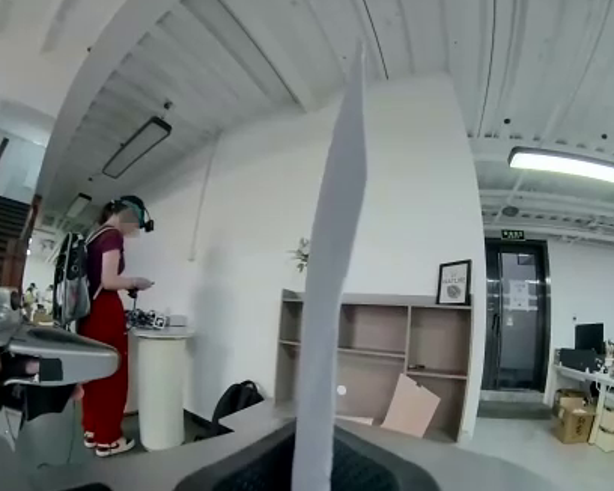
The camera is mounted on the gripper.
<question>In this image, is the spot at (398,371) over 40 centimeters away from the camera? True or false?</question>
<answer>True.</answer>
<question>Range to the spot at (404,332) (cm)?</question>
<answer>The depth is 102.5 centimeters.</answer>
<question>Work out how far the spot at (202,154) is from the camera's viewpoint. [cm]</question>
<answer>The spot at (202,154) sits about 243.5 centimeters away.</answer>
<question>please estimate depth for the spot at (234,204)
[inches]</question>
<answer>The depth is 74.2 inches.</answer>
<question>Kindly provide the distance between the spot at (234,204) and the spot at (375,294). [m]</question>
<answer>About 1.353 meters, straight-line.</answer>
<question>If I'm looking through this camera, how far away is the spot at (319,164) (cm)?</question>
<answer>That's 162.1 centimeters.</answer>
